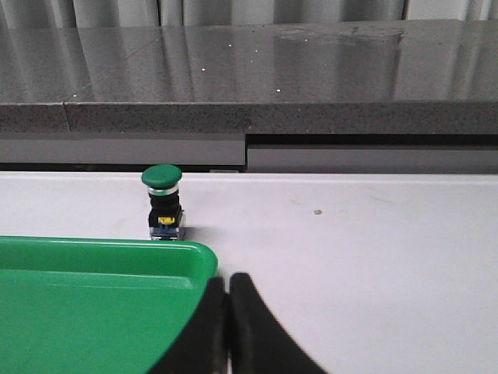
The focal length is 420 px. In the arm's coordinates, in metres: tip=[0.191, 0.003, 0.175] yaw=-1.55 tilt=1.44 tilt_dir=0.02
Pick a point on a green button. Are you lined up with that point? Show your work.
Green button: at (161, 177)
Spot straight below the gripper: below the picture
Error right in the picture ≈ -0.065 m
Error up in the picture ≈ 0.260 m
Picture right, in the arm's axes = (cos(yaw), sin(yaw)) = (cos(-1.55), sin(-1.55)) = (0.021, -1.000)
Picture up, in the arm's axes = (-sin(yaw), cos(yaw)) = (1.000, 0.021)
Move = error right * picture right + error up * picture up = -0.065 * (0.021, -1.000) + 0.260 * (1.000, 0.021) = (0.259, 0.070) m
Goal = tip + move = (0.191, 0.003) + (0.259, 0.070) = (0.450, 0.073) m
Length of the move = sqrt(0.259^2 + 0.070^2) = 0.268 m
Lined up (within 0.02 m)? 0.268 >= 0.02, so no
